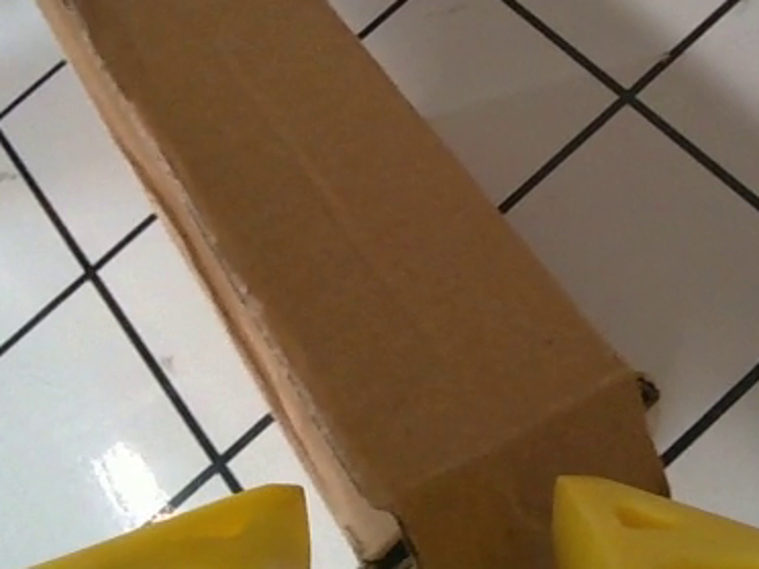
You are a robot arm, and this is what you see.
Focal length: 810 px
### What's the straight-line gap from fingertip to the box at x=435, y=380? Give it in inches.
The gap is 0.8in.

